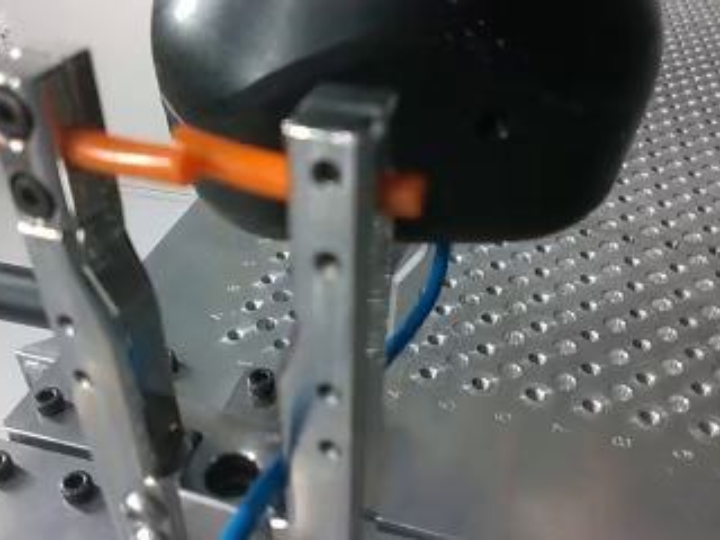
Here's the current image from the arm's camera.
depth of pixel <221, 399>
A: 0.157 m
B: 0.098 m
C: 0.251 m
C
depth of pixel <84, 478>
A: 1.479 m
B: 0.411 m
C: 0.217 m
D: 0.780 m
C
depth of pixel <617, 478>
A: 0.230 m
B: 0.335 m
A
